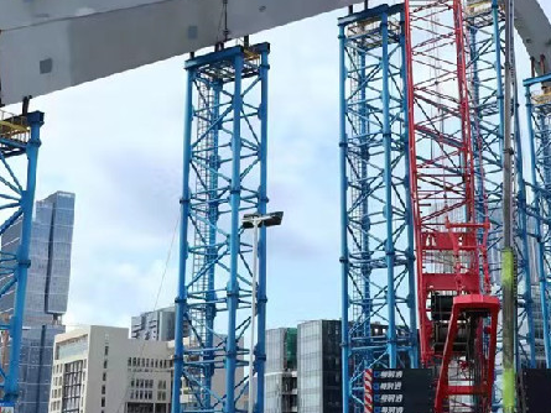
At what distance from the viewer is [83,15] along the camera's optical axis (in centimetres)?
3197

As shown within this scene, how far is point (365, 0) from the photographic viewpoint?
5231cm

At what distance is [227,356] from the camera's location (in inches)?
1659

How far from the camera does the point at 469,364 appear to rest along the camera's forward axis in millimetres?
38844

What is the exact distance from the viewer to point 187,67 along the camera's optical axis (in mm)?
45565

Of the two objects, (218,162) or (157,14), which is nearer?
(157,14)

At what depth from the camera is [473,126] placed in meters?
56.9

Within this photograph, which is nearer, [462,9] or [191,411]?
[191,411]

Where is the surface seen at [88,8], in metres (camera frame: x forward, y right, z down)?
(32.09, -6.24, -6.67)

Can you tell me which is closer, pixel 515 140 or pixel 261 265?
pixel 261 265

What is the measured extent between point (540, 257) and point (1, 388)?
42363mm

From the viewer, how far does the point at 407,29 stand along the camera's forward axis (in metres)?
51.9

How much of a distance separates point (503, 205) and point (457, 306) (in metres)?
15.0

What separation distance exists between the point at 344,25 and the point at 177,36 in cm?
1860

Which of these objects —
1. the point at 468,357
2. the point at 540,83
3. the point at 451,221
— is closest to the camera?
the point at 468,357

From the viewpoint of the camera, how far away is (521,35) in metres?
69.6

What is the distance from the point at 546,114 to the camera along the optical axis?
2808 inches

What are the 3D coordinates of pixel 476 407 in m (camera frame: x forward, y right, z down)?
(39.09, 8.16, 8.12)

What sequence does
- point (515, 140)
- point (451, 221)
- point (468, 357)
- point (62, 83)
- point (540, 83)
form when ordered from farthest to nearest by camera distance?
point (540, 83), point (515, 140), point (451, 221), point (468, 357), point (62, 83)

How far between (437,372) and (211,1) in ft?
59.0

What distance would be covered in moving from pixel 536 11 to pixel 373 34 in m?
20.2

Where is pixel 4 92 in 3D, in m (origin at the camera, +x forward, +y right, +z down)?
(30.42, -8.51, -3.63)

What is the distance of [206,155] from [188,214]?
130 inches
